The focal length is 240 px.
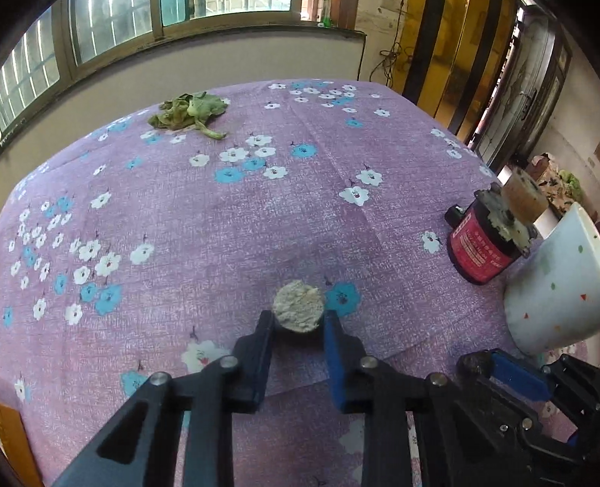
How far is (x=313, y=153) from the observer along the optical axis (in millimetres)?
221

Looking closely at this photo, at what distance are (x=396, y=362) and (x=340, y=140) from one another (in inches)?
8.70

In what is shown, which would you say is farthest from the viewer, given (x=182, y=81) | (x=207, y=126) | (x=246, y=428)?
(x=182, y=81)

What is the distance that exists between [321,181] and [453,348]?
6.52 inches

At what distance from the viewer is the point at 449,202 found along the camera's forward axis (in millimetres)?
199

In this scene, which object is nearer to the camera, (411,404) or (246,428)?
(411,404)

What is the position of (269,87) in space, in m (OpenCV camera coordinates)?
(-0.049, -0.256, 0.320)

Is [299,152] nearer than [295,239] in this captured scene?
No

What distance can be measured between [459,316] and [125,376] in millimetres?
225

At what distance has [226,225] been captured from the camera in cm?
16.3

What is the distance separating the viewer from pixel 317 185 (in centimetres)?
19.3

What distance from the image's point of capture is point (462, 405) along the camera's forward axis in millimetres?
47

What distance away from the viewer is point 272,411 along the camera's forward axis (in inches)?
3.81

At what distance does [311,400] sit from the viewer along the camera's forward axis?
102mm

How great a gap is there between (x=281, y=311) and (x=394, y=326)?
0.070 metres

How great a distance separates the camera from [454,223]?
0.540 feet

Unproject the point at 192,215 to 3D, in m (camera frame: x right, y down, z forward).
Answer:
(-0.083, -0.022, 0.166)

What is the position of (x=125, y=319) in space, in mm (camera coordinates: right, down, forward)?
(-113, 48, 115)

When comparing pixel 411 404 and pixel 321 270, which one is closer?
pixel 411 404

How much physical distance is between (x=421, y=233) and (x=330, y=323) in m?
0.116

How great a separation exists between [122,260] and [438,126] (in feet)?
1.454

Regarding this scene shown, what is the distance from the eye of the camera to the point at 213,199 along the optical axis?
177 millimetres

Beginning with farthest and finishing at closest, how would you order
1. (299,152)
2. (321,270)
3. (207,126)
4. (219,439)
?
(207,126) > (299,152) > (321,270) > (219,439)
